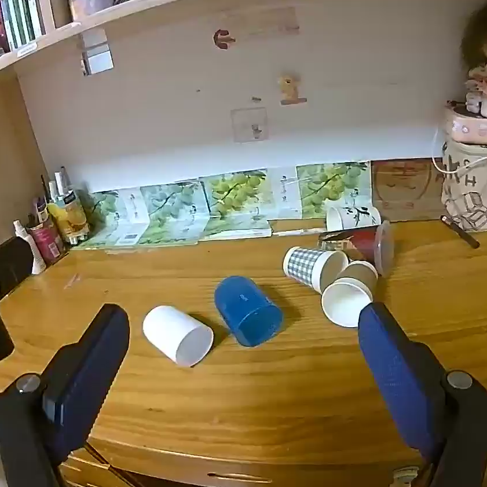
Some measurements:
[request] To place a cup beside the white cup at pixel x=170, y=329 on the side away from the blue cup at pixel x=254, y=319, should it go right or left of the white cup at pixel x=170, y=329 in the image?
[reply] left
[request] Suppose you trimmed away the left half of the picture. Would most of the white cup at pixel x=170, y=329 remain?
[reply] no
